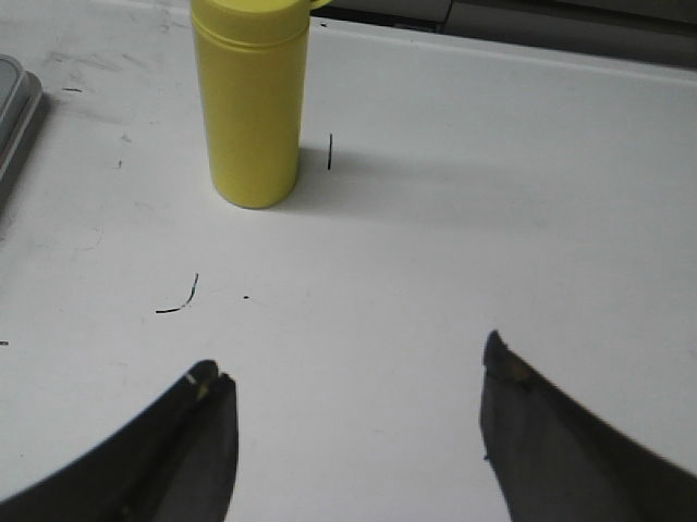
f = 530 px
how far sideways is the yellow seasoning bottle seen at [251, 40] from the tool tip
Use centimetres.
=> 5.1 cm to the left
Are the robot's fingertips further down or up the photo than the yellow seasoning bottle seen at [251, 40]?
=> down
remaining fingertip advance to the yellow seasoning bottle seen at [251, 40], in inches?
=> 7.5 in
